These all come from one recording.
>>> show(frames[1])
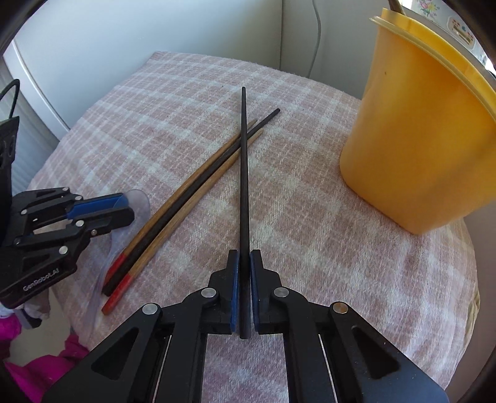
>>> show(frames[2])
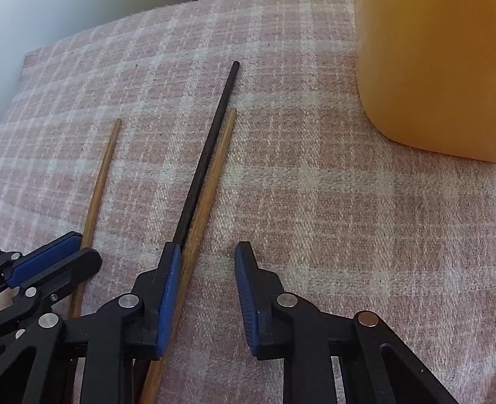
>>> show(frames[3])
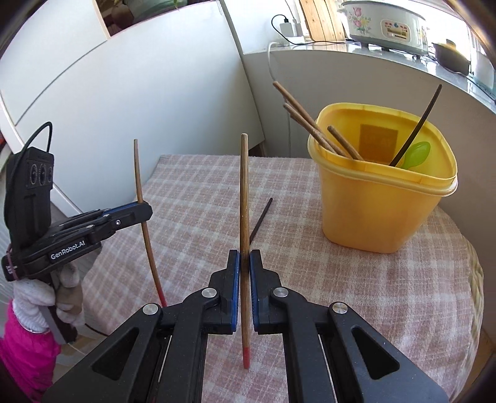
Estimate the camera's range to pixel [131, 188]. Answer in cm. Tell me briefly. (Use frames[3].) I'd say 45.7 centimeters.
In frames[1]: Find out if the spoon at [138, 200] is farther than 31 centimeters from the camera No.
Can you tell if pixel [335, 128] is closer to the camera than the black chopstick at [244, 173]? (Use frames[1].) No.
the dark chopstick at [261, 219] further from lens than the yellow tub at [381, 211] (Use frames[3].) Yes.
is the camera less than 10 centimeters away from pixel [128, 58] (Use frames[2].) No.
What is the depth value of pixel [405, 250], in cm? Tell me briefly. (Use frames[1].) 11.8 centimeters, roughly.
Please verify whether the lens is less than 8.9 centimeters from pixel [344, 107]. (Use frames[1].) No.
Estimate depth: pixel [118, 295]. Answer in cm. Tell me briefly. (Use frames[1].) Roughly 11.3 centimeters.
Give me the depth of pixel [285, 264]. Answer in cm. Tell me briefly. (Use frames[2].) Approximately 11.9 centimeters.
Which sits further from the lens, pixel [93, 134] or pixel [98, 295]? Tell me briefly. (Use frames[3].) Pixel [93, 134], I'd say.
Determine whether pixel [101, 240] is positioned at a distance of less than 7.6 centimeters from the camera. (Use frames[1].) No.
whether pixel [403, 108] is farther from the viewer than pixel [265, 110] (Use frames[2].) No.
